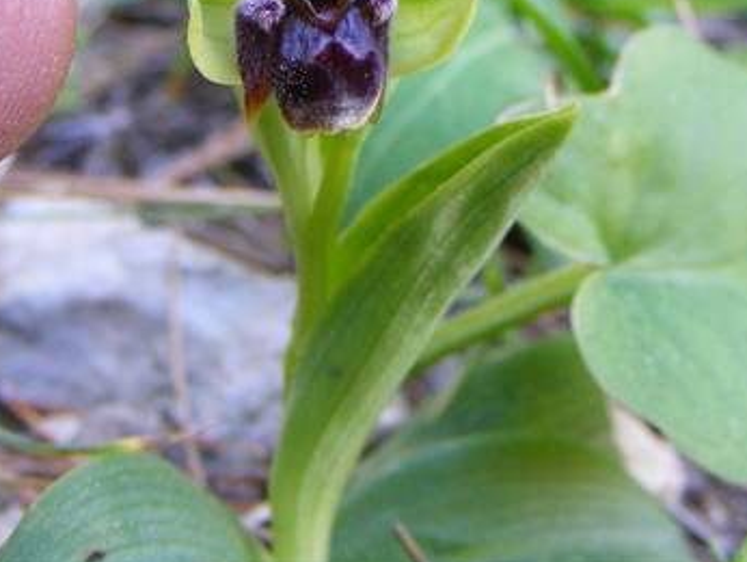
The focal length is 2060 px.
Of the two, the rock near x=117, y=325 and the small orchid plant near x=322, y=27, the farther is the rock.
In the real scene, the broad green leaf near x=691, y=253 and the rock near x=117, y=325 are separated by 0.030 meters, point to point.
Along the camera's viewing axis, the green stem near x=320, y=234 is 0.087 meters out.
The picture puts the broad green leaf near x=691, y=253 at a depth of 0.097 meters.
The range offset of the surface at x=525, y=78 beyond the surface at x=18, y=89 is 0.025 meters.
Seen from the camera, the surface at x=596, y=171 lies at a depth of 0.096 meters.
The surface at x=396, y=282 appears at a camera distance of 0.084 meters.
